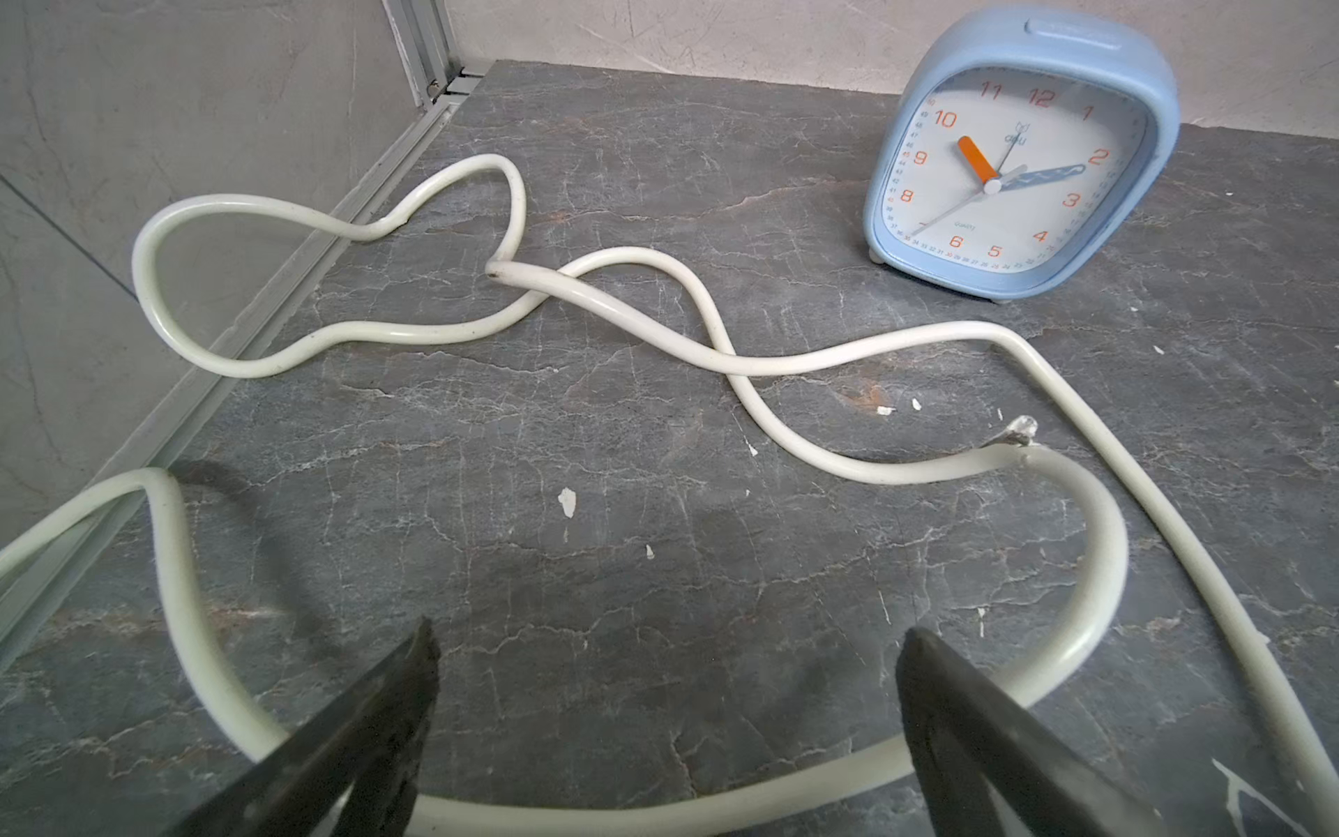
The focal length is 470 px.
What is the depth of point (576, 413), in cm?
18.9
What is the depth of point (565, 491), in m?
0.172
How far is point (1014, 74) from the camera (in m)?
0.170
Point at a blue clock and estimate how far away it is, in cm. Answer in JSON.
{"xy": [1016, 158], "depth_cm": 18.7}
